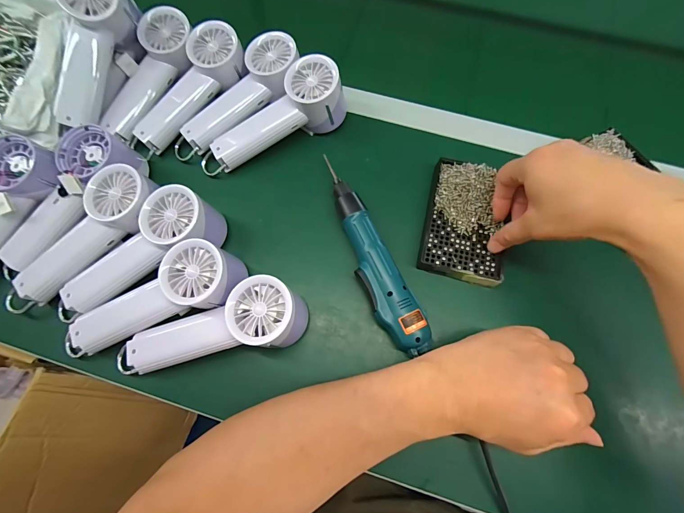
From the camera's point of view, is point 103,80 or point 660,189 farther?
point 103,80

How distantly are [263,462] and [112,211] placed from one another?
0.914ft

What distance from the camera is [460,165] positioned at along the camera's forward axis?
381 millimetres

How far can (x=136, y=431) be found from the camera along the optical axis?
1.409 feet

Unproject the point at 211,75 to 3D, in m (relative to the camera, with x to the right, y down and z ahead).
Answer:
(-0.160, -0.224, 0.401)

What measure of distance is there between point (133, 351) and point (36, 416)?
13.8cm

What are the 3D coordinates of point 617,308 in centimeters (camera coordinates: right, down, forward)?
(28.6, 5.4, 33.1)

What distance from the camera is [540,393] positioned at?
0.730 ft

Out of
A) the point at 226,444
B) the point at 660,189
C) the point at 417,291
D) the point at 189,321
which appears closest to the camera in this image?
the point at 660,189

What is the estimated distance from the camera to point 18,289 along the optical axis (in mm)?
334

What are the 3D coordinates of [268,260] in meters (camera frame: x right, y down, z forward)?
(-0.085, 0.004, 0.373)

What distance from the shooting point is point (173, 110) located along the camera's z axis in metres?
0.407

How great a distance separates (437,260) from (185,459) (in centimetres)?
29.9

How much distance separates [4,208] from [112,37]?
0.228 metres

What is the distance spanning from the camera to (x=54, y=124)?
1.226 ft

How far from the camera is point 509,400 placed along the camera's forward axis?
0.229 metres

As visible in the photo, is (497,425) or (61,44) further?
(61,44)

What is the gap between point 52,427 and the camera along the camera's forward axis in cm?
35.2

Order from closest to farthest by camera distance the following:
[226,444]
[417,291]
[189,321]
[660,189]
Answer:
[660,189] → [226,444] → [189,321] → [417,291]

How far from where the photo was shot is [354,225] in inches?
13.76

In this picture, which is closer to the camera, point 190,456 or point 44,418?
point 190,456

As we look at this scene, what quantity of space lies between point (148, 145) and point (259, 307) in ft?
0.865
